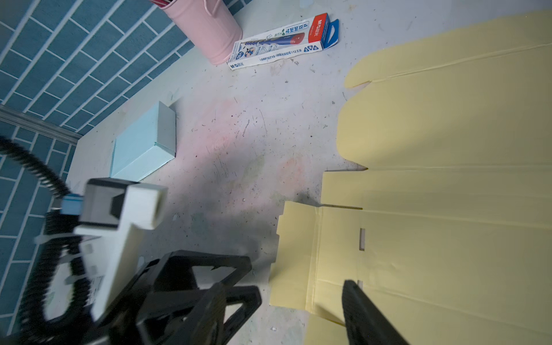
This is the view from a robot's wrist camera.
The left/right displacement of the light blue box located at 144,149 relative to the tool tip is 25cm to the left.
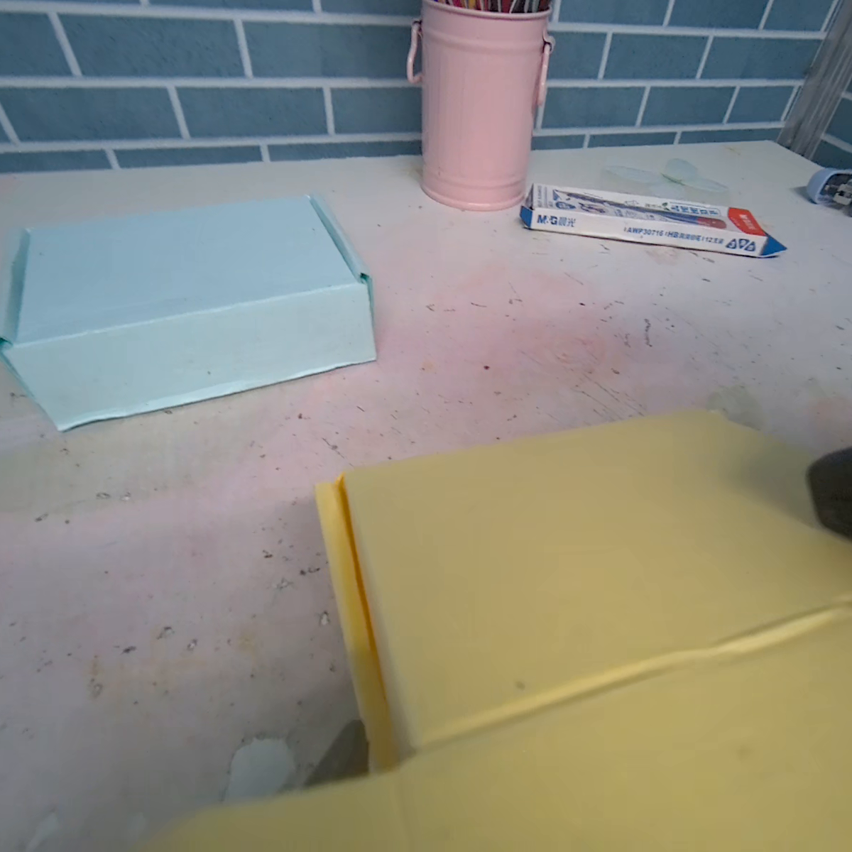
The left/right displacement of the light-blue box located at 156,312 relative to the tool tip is 14cm to the left.
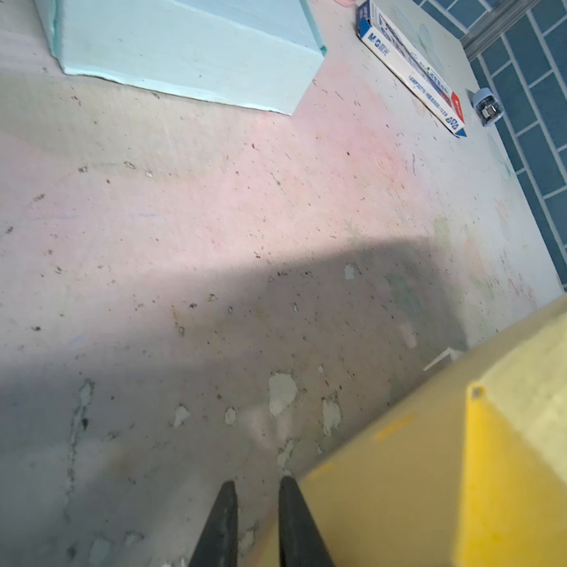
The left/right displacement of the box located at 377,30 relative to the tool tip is 13cm to the right.
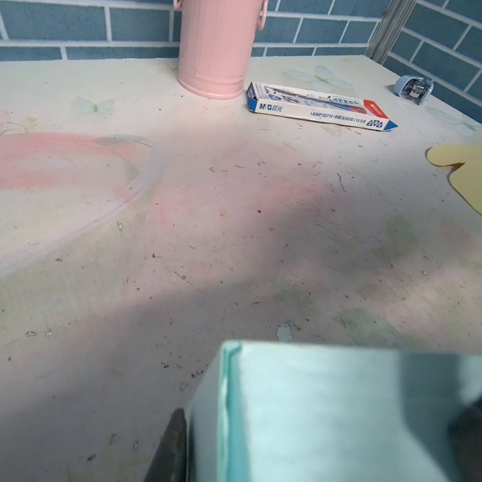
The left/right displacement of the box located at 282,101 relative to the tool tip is 10cm to the right.
